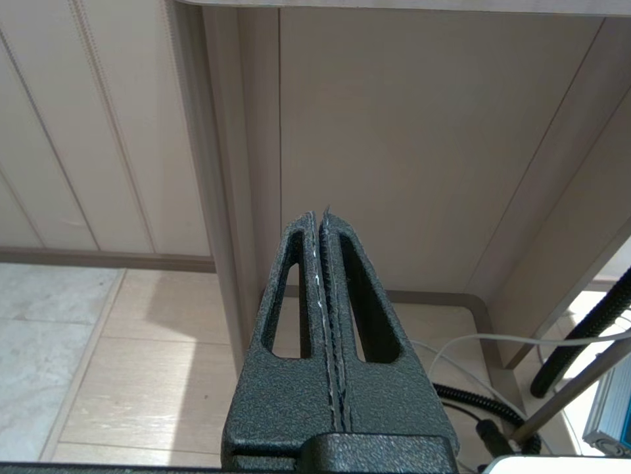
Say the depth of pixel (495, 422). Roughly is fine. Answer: 0.78 m
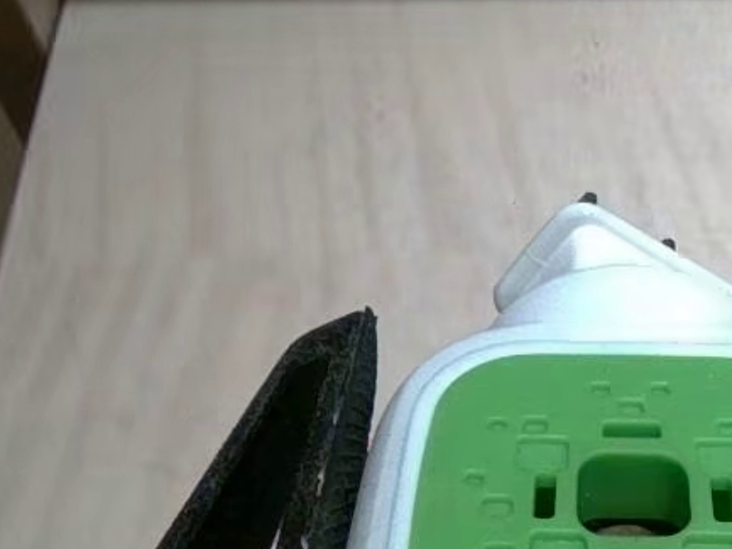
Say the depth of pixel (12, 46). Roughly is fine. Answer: 0.29 m
